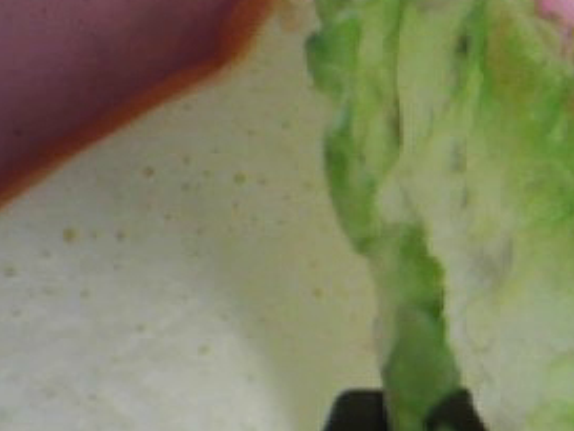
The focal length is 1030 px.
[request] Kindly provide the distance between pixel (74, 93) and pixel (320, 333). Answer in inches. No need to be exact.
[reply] 2 inches
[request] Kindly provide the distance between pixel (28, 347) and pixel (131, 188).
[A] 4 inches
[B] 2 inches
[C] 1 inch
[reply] C
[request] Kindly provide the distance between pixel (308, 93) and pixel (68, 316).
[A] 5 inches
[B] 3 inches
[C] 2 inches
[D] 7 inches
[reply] C
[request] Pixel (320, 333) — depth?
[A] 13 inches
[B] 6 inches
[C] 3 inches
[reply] B
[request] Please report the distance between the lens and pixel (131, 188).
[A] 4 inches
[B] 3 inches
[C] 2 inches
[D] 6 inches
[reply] D
